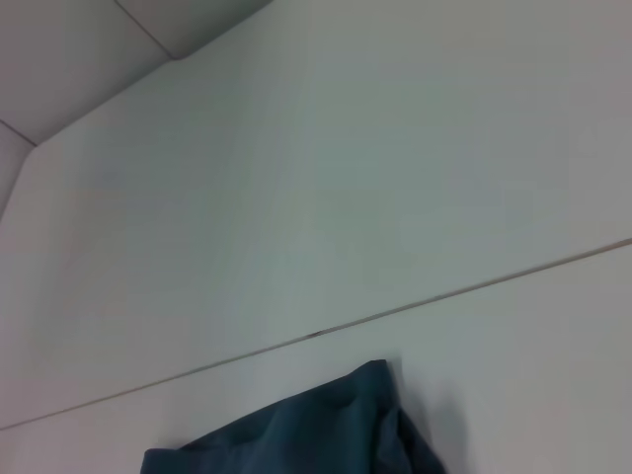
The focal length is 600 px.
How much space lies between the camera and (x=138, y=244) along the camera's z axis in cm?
77.9

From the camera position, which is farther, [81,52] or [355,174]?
[81,52]

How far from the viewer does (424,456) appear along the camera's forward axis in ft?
1.31

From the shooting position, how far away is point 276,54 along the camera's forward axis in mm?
829

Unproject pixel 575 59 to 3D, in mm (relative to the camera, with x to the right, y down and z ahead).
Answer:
(213, -152, 508)

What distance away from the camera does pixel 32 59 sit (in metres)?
1.03

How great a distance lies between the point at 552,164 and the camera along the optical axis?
0.47 m

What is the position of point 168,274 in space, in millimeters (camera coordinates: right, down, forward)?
(-179, 39, 703)

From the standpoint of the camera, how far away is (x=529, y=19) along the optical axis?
0.57 m

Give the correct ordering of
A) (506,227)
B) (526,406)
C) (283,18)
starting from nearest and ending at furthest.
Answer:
(526,406) → (506,227) → (283,18)

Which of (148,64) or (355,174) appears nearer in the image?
(355,174)

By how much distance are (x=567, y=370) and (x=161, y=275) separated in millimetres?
479

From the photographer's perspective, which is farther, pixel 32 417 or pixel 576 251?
pixel 32 417

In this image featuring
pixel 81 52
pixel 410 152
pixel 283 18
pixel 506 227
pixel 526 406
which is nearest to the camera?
pixel 526 406

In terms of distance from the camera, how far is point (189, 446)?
1.753 ft

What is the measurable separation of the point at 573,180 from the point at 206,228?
0.41 metres

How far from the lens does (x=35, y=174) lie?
114.5 centimetres

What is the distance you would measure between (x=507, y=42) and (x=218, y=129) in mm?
403

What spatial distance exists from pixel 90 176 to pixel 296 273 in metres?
0.57

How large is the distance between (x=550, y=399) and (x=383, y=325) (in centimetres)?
14.2

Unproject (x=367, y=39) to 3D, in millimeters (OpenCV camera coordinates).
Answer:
(55, -239, 714)

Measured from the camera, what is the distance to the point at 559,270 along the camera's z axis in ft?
1.37

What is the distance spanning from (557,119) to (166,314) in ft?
1.44
